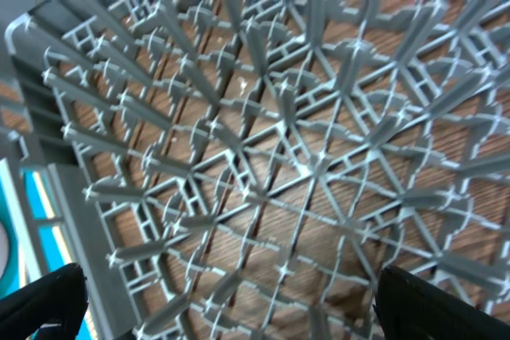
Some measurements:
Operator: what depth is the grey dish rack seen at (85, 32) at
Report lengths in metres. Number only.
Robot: 0.338
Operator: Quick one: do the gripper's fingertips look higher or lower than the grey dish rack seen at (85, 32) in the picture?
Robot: lower
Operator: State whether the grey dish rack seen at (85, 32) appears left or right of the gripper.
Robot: left
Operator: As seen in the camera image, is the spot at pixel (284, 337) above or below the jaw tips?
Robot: below
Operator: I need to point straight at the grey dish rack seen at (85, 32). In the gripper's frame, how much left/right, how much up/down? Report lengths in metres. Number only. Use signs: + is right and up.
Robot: (-0.163, 0.068)
